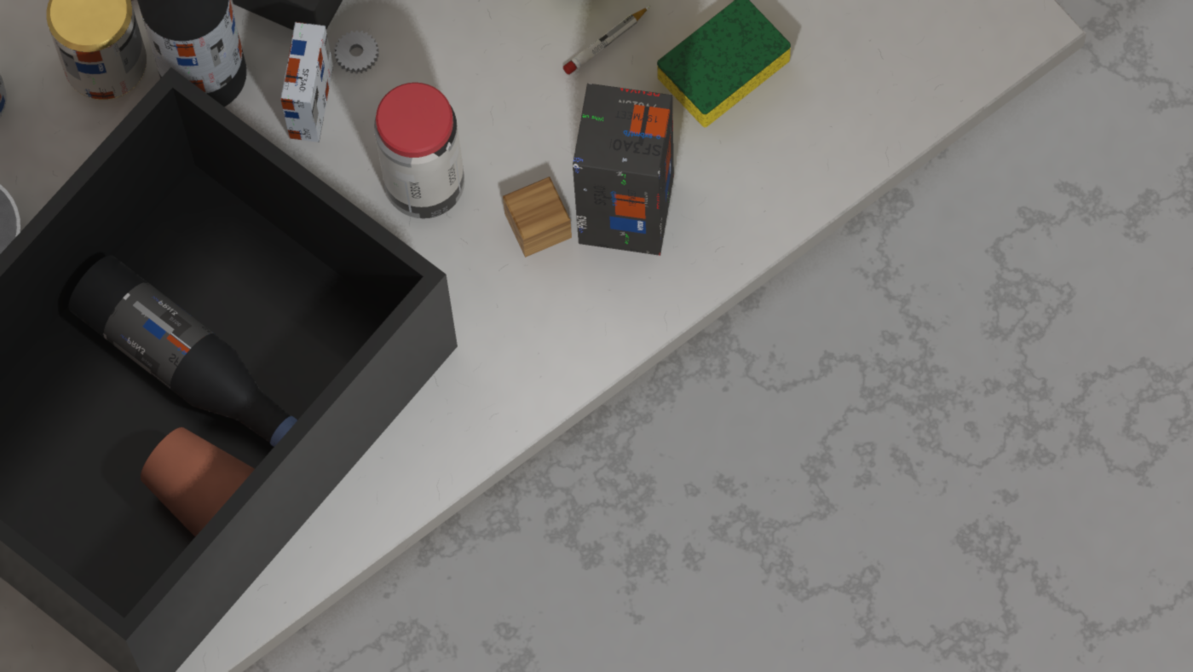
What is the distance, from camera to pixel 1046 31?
3.693 metres

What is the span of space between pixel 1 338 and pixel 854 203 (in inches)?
29.23

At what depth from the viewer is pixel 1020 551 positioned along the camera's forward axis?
4238mm

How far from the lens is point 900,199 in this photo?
4.377 meters

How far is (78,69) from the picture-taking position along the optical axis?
3.633 metres

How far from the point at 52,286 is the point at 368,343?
12.32 inches

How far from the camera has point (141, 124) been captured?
11.490ft

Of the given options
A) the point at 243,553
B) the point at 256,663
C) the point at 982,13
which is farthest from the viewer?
the point at 256,663

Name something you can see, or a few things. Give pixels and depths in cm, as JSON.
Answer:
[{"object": "cube", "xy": [537, 217], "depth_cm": 359.5}, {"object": "sponge", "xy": [723, 60], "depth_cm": 365.3}]

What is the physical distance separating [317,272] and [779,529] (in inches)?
31.41

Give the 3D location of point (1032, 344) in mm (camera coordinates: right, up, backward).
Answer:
(449, -8, -4316)

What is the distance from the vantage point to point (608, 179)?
348.5 centimetres

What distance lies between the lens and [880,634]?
13.816 feet

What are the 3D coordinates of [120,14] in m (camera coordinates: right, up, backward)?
(-0.408, 0.275, -3.600)

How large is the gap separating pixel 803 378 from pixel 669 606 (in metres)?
0.281

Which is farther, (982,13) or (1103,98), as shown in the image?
(1103,98)

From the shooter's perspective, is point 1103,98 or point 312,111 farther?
point 1103,98

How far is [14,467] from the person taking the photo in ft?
11.714
